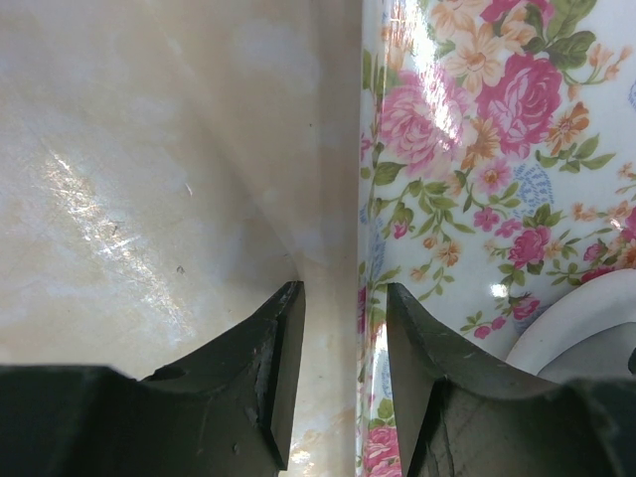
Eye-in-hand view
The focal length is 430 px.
Between the spot at pixel (113,127) and the spot at pixel (356,253), the one more in the foreground is the spot at pixel (113,127).
Of the spot at pixel (345,368) and the spot at pixel (247,248), the more remote from the camera is the spot at pixel (345,368).
The spot at pixel (86,287) is at a depth of 13.4 centimeters.
The depth of the spot at pixel (70,351) is 14.3 centimeters.
